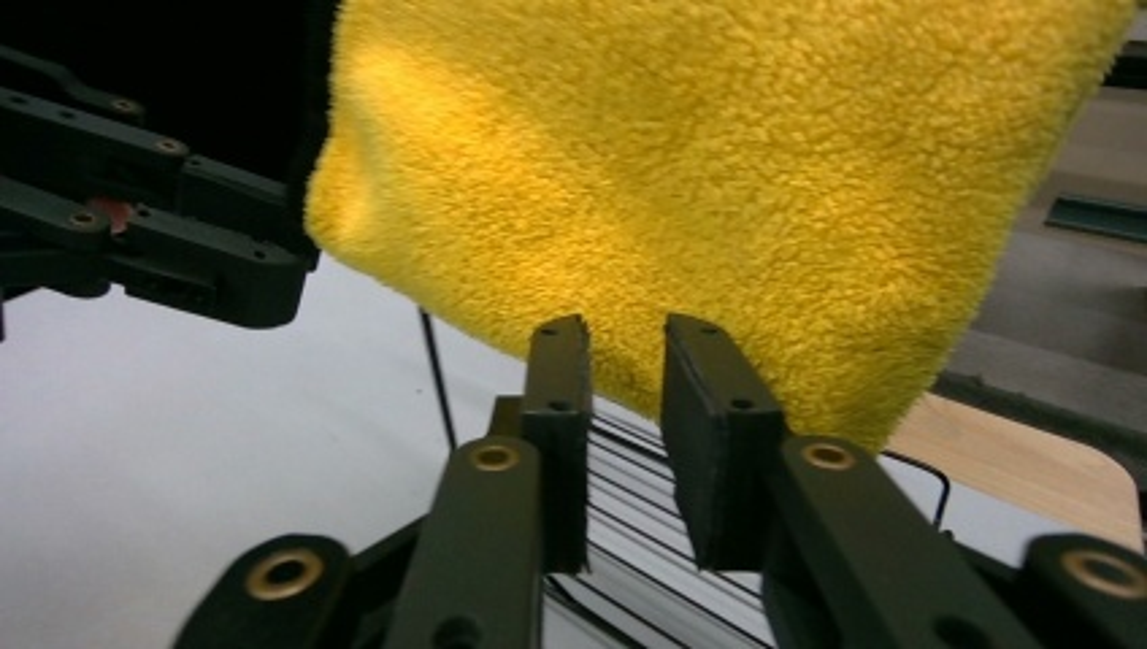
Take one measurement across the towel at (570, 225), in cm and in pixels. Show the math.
Physical size ≈ 15.5 cm
Endpoints: (309, 225), (1007, 225)
Size in the image = 1007 − 309 = 698 px
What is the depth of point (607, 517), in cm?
32.4
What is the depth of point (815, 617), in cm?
6.3
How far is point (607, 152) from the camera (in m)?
0.126
